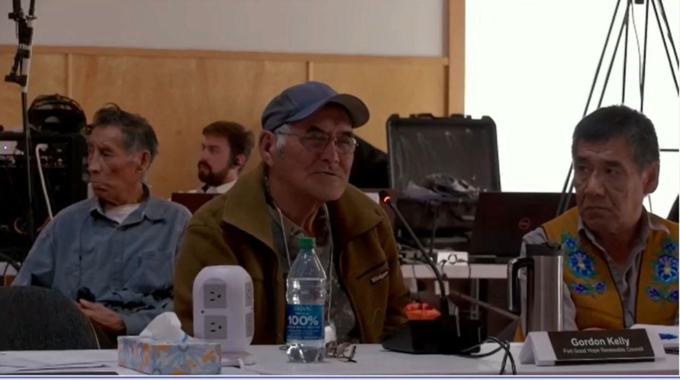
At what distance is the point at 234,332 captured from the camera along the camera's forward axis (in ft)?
11.7

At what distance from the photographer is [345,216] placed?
16.1ft

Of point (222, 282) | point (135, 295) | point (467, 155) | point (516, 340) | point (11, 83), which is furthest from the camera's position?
point (11, 83)

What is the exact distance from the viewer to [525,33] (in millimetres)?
13908

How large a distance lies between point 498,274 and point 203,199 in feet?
3.54

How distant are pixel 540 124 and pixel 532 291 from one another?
32.4 ft

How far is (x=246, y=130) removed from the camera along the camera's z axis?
11274 millimetres

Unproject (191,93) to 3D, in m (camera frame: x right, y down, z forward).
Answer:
(-0.91, -0.59, 13.19)

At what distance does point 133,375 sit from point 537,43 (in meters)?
11.0

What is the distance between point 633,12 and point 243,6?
4.62 metres

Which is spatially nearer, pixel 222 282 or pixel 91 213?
pixel 222 282

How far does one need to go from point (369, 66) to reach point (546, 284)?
31.2ft

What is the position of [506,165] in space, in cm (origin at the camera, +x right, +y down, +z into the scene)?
(106, -16, 1385)

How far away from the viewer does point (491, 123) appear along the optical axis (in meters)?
10.9

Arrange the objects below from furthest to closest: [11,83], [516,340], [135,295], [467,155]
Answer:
[11,83], [467,155], [135,295], [516,340]

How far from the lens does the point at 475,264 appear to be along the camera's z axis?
7.76 metres

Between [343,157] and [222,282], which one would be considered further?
[343,157]

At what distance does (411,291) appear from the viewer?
757 centimetres

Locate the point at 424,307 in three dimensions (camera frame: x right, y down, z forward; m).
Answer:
(0.27, 0.37, 6.80)

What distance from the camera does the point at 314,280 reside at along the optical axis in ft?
13.4

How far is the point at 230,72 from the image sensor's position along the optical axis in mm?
13264

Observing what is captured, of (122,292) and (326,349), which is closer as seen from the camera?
(326,349)

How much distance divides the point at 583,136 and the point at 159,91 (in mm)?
8506
